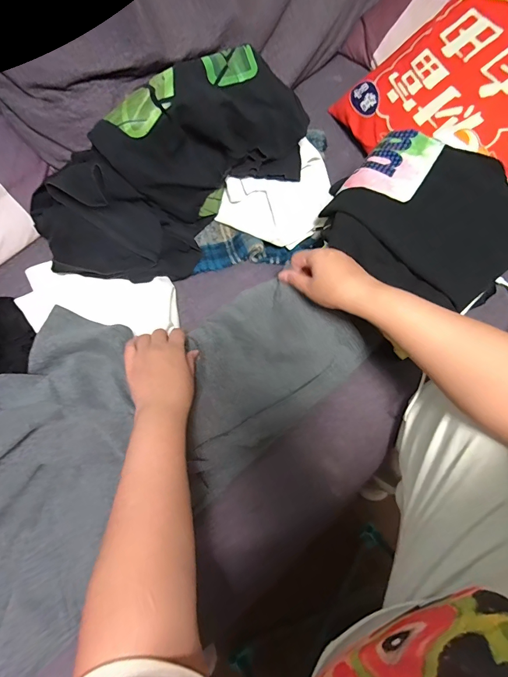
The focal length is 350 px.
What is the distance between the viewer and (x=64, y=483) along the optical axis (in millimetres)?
470

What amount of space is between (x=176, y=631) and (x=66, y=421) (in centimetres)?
28.6

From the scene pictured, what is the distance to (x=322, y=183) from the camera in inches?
23.86

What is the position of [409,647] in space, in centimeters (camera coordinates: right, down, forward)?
(10.6, 21.1, 23.8)

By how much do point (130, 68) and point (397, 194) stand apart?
45.1cm

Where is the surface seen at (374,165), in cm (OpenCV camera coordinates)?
(17.6, -25.4, 50.9)

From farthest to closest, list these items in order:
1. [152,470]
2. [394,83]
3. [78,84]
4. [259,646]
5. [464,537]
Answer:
[259,646]
[394,83]
[78,84]
[464,537]
[152,470]

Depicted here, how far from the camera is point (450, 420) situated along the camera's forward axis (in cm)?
41.7

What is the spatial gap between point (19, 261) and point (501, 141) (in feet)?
2.552

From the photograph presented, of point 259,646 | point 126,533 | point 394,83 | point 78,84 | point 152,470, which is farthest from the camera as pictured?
point 259,646

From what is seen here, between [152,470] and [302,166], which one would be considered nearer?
[152,470]

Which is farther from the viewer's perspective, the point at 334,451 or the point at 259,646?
the point at 259,646

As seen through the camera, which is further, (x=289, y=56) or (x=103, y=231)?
(x=289, y=56)

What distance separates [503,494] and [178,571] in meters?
0.333

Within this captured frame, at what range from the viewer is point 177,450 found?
0.363 meters

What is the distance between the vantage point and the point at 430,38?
1.939 ft

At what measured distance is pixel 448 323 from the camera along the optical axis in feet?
1.197

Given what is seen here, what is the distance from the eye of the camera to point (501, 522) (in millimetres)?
361

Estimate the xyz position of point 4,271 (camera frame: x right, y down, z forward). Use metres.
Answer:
(-0.390, -0.105, 0.544)

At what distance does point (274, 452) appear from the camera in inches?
19.80

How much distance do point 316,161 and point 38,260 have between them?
49.2 cm

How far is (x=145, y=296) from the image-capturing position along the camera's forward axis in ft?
1.804

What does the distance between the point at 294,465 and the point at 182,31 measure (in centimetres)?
68.9
